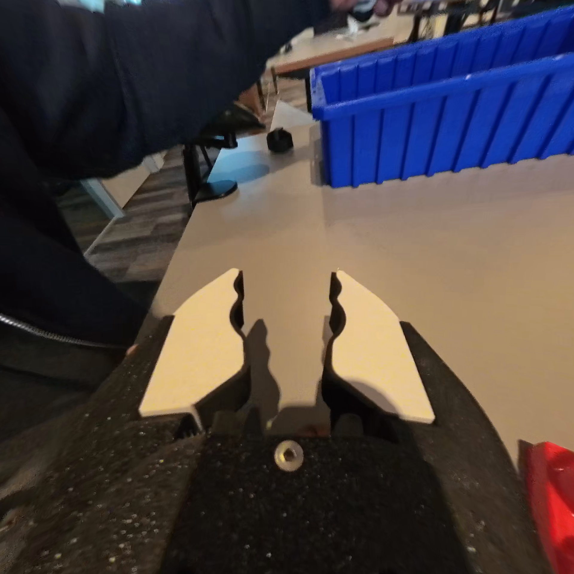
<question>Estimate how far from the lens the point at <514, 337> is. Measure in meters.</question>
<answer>0.168 meters.</answer>
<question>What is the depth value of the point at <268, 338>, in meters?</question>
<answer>0.204 meters.</answer>
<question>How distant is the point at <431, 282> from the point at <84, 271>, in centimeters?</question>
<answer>32.1 centimeters.</answer>
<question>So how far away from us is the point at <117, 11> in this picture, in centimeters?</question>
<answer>26.2 centimeters.</answer>
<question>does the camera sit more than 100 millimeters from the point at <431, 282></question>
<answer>Yes.</answer>
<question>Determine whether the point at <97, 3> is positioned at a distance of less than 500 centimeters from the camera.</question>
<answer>Yes.</answer>
